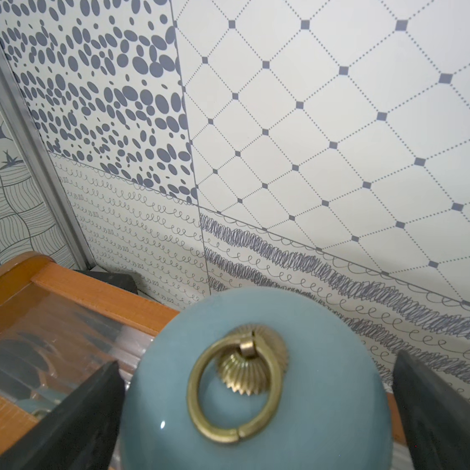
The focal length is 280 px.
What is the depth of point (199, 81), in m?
0.288
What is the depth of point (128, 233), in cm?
52.4
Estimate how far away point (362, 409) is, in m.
0.078
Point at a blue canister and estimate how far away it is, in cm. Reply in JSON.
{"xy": [315, 422], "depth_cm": 7.3}
